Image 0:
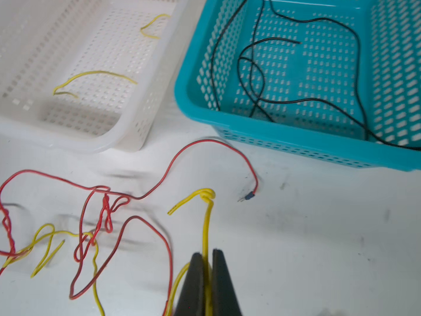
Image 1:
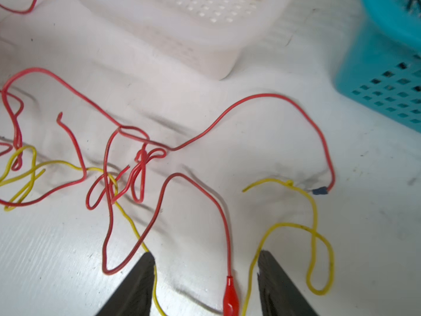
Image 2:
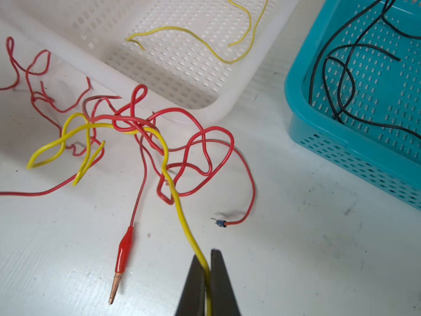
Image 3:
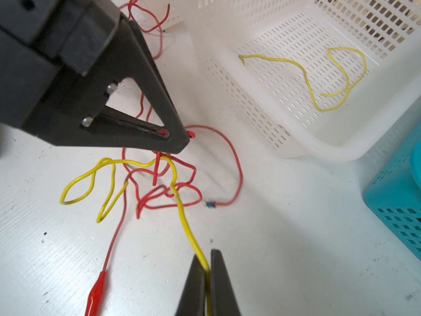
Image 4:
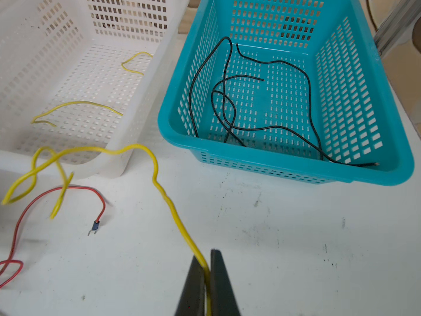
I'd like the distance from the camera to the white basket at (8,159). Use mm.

Approx. 183 mm.

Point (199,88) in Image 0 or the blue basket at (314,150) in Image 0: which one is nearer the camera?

The blue basket at (314,150) in Image 0.

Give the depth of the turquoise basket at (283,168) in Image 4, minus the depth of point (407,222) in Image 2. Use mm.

-43 mm.

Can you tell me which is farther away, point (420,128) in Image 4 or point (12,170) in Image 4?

Point (420,128) in Image 4.

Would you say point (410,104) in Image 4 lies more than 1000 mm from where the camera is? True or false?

False.

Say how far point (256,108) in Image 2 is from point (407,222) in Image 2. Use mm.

Approx. 213 mm.

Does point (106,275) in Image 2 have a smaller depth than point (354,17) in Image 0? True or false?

True.

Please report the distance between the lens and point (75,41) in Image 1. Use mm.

Approx. 227 mm.

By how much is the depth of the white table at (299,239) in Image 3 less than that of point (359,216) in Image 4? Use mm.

37 mm.

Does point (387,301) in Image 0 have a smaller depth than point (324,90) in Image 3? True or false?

True.

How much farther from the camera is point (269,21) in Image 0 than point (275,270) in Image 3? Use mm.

121 mm.

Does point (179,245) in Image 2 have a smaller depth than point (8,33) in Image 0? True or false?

True.

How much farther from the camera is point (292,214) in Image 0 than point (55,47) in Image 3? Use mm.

178 mm.

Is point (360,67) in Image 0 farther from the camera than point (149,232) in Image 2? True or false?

True.

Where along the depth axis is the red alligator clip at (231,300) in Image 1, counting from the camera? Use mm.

Approx. 167 mm.

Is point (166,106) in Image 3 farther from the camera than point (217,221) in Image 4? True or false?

False.

